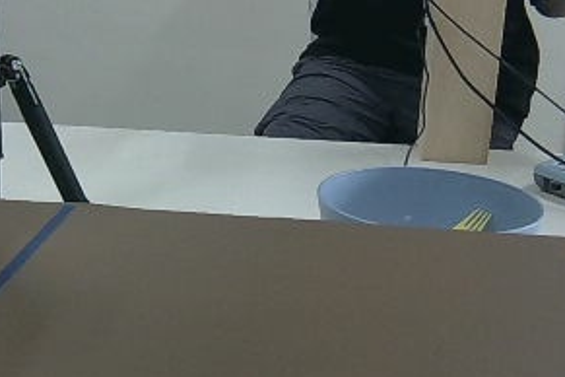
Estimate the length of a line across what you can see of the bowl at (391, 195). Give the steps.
True size ≈ 19.4 cm
Edges: (319, 191), (540, 204)
Apparent size = √((540 − 319)² + (204 − 191)²) = 221 px
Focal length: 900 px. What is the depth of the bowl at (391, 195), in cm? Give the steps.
Depth = focal length × true size / apparent size = 900 × 19.4 / 221 = 79.0 cm
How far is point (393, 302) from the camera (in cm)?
56.6
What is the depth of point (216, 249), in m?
0.643
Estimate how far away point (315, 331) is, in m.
0.524
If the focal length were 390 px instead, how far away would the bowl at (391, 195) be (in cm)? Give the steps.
Depth = focal length × true size / apparent size = 390 × 19.4 / 221 = 34.2 cm
